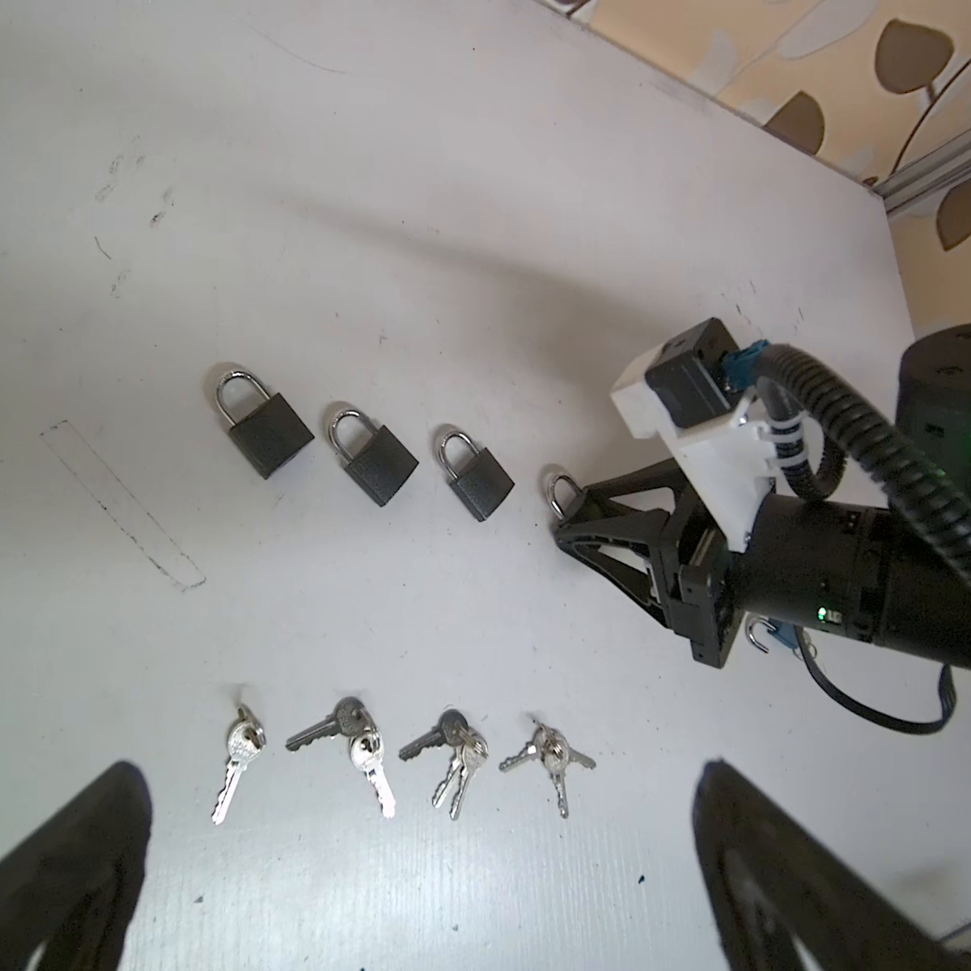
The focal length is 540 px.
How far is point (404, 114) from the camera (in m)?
0.361
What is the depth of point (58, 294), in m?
0.248
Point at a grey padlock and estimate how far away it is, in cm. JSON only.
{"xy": [482, 483], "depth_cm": 31.5}
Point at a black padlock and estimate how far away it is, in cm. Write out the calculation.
Location: (272, 433)
Edges: (231, 438), (282, 397)
Span in the image = sqrt((282 - 231)^2 + (438 - 397)^2) = 65 px
True span ≈ 3.1 cm
Distance = focal length * true span / span in the image = 540 * 3.1 / 65 = 25.8 cm
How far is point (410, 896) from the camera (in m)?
0.261
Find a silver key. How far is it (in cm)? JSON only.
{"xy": [244, 743], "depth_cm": 24.2}
